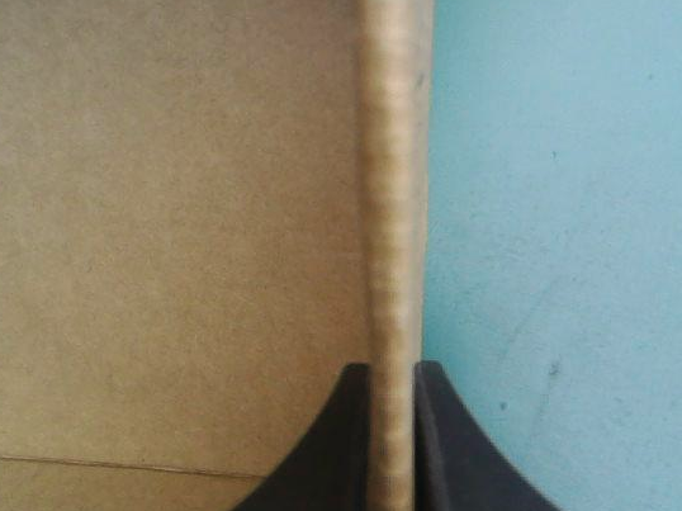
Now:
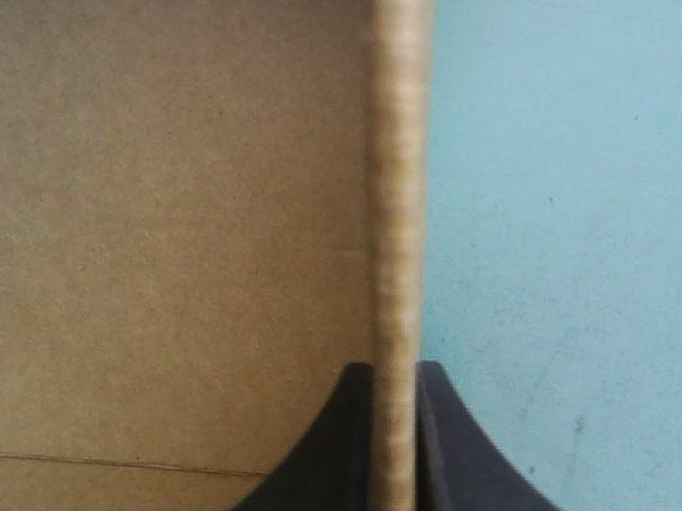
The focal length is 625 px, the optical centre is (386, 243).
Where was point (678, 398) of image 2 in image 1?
[656, 353]
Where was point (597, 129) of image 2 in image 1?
[609, 85]
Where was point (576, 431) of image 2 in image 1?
[551, 375]
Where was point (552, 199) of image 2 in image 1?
[555, 152]
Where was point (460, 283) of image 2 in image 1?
[456, 227]
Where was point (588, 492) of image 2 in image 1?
[556, 432]
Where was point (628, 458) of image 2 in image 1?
[598, 404]
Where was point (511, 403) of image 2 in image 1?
[491, 344]
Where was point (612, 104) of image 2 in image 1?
[628, 60]
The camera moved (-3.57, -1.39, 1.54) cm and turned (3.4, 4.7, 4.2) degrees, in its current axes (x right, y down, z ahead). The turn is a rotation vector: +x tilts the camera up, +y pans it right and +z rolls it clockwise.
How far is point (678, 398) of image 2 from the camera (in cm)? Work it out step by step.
In image 1: (656, 353)
Lens distortion: small
Without the rotation = (656, 353) rotated by (-3.4, -4.7, -4.2) degrees = (608, 370)
Parallax in x = 608 - 678 = -70 px
Pixels from centre = 608 - 386 = 222 px
Depth = (focal length * move right - pixels from centre * move ahead) / parallax = (625 * (-3.57) - 222 * 1.54) / (-70) = (-2231.25 - 341.88) / (-70) = -2573.13 / (-70) = 36.8 cm
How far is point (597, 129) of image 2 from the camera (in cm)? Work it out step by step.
In image 1: (609, 85)
Lens distortion: small
Without the rotation = (609, 85) rotated by (-3.4, -4.7, -4.2) degrees = (540, 114)
Parallax in x = 540 - 597 = -57 px
Pixels from centre = 540 - 386 = 154 px
Depth = (focal length * move right - pixels from centre * move ahead) / parallax = (625 * (-3.57) - 154 * 1.54) / (-57) = (-2231.25 - 237.16) / (-57) = -2468.41 / (-57) = 43.3 cm
